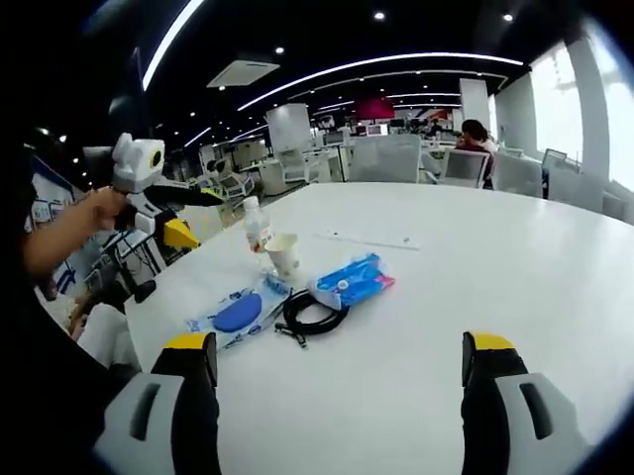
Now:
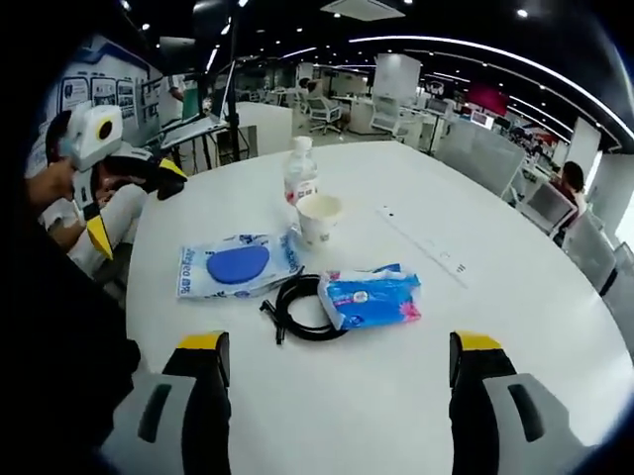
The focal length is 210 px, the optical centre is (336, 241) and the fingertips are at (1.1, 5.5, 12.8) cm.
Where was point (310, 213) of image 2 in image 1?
[279, 247]
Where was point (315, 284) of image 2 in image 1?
[307, 295]
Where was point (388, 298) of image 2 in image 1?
[363, 278]
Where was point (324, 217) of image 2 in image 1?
[290, 246]
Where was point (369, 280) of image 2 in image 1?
[343, 268]
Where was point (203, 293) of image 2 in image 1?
[222, 344]
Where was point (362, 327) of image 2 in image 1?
[356, 299]
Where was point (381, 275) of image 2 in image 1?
[350, 262]
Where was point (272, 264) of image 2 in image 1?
[266, 300]
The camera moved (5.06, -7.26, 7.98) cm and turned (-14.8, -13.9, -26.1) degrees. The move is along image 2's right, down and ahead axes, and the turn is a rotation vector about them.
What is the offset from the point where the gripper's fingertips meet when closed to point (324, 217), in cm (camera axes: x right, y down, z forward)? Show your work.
In image 1: (290, 246)
Lens distortion: small
Without the rotation = (290, 246) rotated by (14.8, 13.9, 26.1) degrees = (354, 183)
Shift in y = 183 − 217 = -34 px
Pixels from centre = 183 − 241 = -58 px
Depth = (focal length × move down − pixels from centre × move ahead) / shift = (210 × (-7.26) − (-58) × 7.98) / (-34) = (-1524.6 − (-462.84)) / (-34) = -1061.76 / (-34) = 31.2 cm
Right of the camera = (x − centre x) × depth / focal length = (324 − 336) × 31.2 / 210 = -1.8 cm
Down from the camera = (y − centre y) × depth / focal length = (217 − 241) × 31.2 / 210 = -3.6 cm
Offset = (right, down, depth) − fingertips = (-1.8, -3.6, 31.2) − (1.1, 5.5, 12.8) = (-2.9, -9.1, 18.4) cm
Would closing now pinch that exact spot? no
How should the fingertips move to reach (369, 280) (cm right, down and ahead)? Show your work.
In image 1: (343, 268)
Lens distortion: small
Without the rotation = (343, 268) rotated by (14.8, 13.9, 26.1) degrees = (393, 227)
Shift in y = 227 − 280 = -53 px
Pixels from centre = 227 − 241 = -14 px
Depth = (focal length × move down − pixels from centre × move ahead) / shift = (210 × (-7.26) − (-14) × 7.98) / (-53) = (-1524.6 − (-111.72)) / (-53) = -1412.88 / (-53) = 26.7 cm
Right of the camera = (x − centre x) × depth / focal length = (369 − 336) × 26.7 / 210 = 4.2 cm
Down from the camera = (y − centre y) × depth / focal length = (280 − 241) × 26.7 / 210 = 5.0 cm
Offset = (right, down, depth) − fingertips = (4.2, 5.0, 26.7) − (1.1, 5.5, 12.8) = (3.1, -0.5, 13.9) cm
Would closing now pinch that exact spot? no
